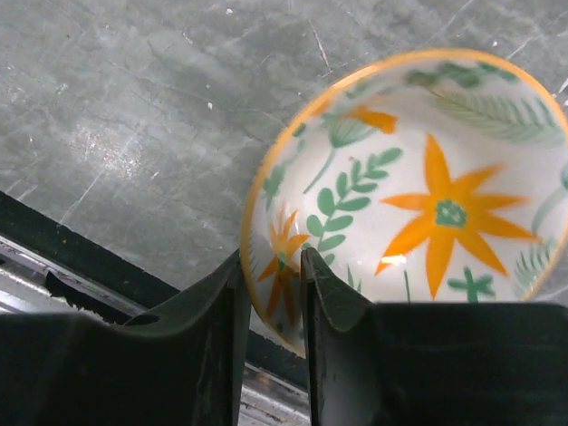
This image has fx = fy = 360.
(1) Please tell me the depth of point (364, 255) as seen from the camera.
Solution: 15.3cm
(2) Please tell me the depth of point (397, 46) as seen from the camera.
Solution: 15.0cm
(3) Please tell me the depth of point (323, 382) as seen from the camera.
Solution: 7.2cm
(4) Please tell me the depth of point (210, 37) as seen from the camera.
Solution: 13.8cm
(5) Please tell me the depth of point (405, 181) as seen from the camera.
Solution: 14.3cm
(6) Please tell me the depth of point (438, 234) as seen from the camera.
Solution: 14.7cm
